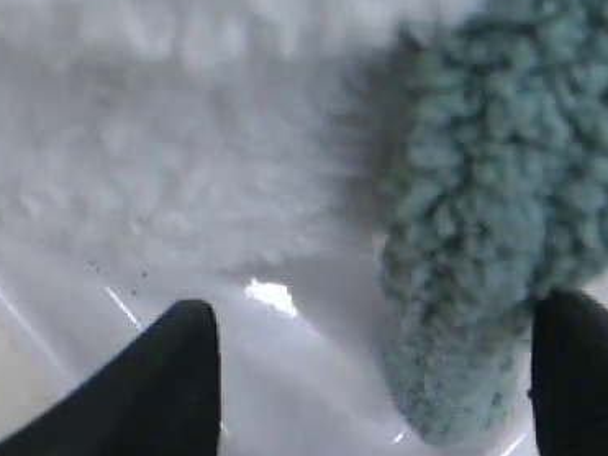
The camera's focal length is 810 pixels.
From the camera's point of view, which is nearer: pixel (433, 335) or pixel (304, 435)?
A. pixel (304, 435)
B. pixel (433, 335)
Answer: B
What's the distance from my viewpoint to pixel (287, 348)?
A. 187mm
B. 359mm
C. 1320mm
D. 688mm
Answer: A
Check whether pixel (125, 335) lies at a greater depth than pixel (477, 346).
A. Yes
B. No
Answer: A
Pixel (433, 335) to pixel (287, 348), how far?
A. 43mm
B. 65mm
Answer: B
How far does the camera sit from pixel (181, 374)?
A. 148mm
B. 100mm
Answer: B
